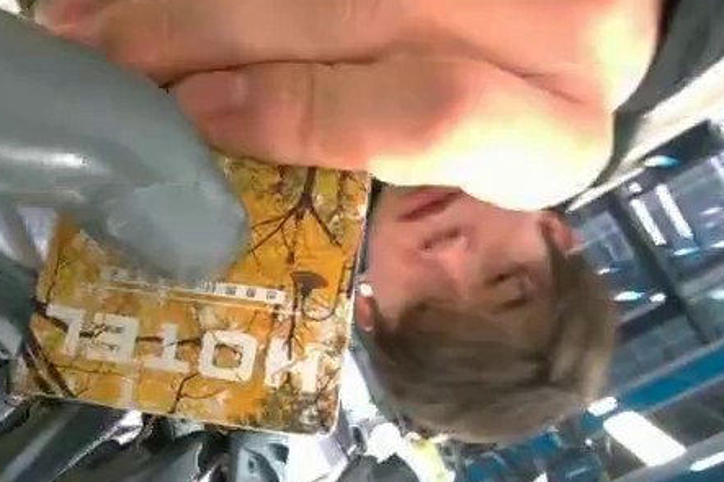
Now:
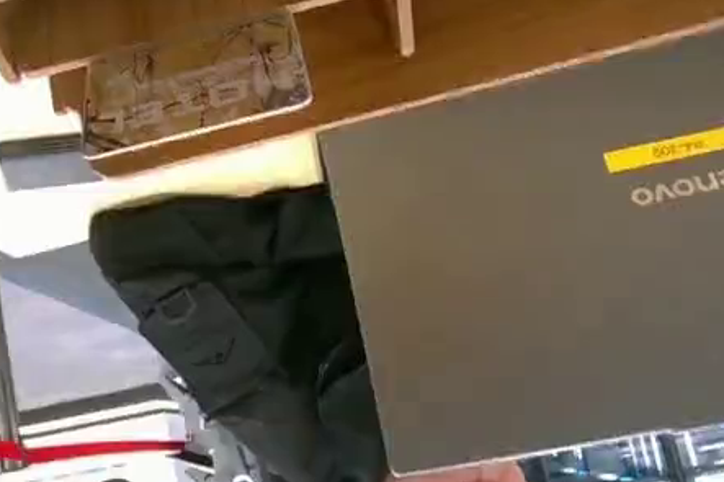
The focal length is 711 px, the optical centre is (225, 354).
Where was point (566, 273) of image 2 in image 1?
out of view
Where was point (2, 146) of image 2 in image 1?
out of view
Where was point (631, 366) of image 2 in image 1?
out of view
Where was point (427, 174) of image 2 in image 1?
out of view
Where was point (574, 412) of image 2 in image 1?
out of view
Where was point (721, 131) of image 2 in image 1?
out of view
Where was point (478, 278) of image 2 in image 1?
out of view
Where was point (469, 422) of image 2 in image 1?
out of view
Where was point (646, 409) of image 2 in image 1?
out of view
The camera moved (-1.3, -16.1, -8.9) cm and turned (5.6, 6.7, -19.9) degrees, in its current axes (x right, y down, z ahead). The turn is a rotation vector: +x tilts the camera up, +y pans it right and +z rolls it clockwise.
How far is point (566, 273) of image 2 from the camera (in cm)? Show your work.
Match in image 1: out of view, so can't triangulate
Depth by eye ≈ 36.5 cm
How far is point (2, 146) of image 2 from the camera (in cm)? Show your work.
Match in image 1: out of view, so can't triangulate
Depth by eye ≈ 46.2 cm
